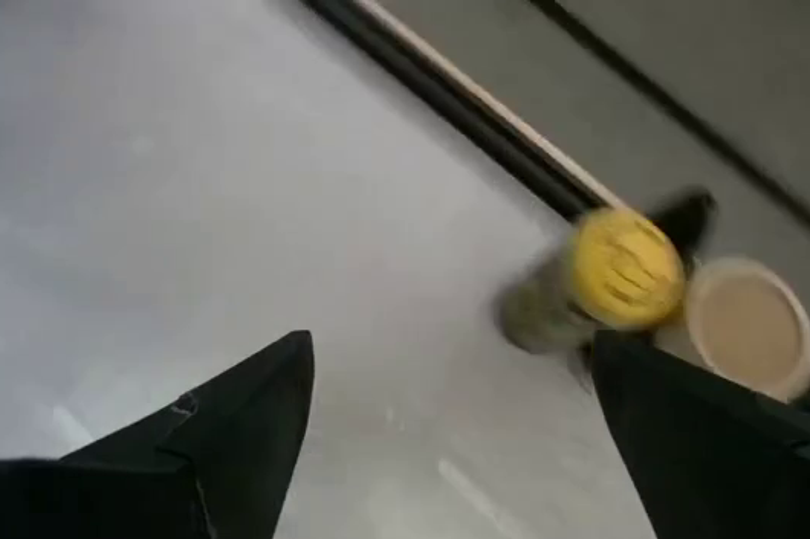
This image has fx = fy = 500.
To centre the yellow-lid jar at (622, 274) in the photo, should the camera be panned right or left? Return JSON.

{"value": "right"}

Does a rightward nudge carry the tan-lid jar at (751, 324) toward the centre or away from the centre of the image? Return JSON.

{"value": "away from the centre"}

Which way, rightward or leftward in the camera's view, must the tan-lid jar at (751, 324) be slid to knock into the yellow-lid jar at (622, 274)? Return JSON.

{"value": "leftward"}

